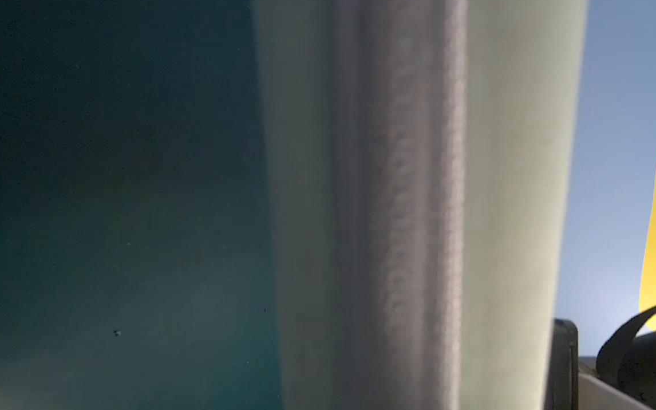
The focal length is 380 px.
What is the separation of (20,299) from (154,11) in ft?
0.456

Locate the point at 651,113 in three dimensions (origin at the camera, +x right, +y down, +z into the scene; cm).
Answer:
(52.4, -13.9, 52.8)

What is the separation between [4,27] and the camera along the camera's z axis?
16.4 cm

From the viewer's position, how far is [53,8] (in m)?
0.179

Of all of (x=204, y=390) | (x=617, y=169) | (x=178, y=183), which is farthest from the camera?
(x=617, y=169)

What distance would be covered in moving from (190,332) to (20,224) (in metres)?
0.116

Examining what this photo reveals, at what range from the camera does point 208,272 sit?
27.4 centimetres

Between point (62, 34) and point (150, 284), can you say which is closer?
point (62, 34)

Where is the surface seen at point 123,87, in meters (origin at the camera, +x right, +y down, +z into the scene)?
(-0.094, -0.053, 0.209)

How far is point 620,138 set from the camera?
0.550 metres

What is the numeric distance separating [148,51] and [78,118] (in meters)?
0.052

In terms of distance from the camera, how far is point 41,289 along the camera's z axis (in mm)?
181

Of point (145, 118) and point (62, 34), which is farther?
point (145, 118)

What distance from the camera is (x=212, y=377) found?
0.927 feet

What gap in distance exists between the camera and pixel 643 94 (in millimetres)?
528

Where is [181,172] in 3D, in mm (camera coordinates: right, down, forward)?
(-81, -18, 247)

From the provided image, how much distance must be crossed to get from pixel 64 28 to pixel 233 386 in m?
0.232

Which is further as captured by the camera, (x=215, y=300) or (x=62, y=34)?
(x=215, y=300)

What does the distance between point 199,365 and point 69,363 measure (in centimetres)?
9.0

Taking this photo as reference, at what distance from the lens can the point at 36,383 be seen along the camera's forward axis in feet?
0.594

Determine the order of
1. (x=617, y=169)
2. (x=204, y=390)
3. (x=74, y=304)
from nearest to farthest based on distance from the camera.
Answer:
1. (x=74, y=304)
2. (x=204, y=390)
3. (x=617, y=169)

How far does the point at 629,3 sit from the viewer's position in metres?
0.514

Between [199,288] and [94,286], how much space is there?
73 millimetres
